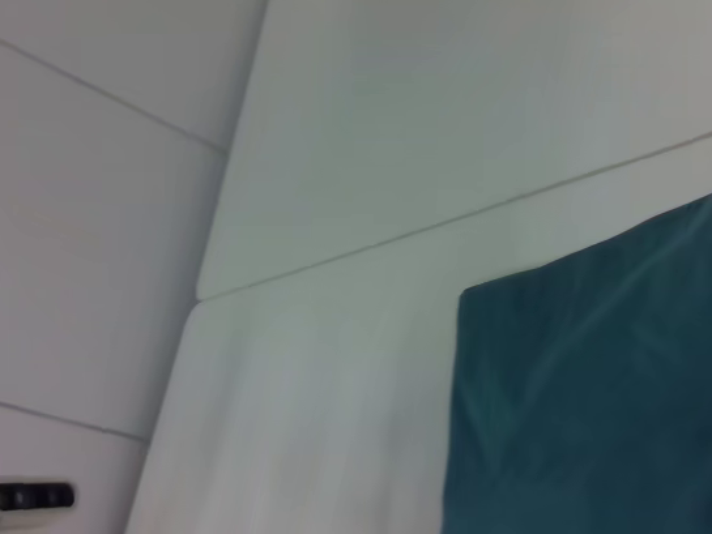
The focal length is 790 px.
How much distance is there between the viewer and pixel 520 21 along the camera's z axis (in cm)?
62.9

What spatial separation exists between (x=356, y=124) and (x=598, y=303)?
1.288 feet

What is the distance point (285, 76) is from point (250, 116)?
0.262 ft

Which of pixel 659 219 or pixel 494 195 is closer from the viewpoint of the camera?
pixel 659 219

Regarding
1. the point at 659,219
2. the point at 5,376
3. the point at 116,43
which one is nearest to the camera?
the point at 659,219

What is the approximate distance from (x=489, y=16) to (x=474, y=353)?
30.2 cm

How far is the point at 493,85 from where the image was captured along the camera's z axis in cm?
62.8

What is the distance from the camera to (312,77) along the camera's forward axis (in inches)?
36.15

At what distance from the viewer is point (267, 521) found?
0.66 m

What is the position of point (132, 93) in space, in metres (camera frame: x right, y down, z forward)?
(-0.279, -0.218, 1.001)

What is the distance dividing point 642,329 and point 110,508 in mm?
693

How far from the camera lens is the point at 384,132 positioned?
73.9 cm

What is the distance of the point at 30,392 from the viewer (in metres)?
0.88

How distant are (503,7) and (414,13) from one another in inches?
5.47

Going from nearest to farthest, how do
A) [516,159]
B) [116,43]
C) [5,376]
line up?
[516,159]
[5,376]
[116,43]

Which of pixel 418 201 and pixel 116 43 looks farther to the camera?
pixel 116 43

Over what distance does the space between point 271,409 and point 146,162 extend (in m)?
0.42

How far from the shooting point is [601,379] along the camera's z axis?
0.44 meters

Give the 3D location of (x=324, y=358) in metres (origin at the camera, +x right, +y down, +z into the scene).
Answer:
(-0.027, 0.079, 0.682)

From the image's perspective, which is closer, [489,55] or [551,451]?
[551,451]

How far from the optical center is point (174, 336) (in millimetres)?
977

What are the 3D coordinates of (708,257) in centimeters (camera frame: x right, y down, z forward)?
(18.4, -0.5, 41.5)

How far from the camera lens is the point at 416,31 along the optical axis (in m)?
0.76
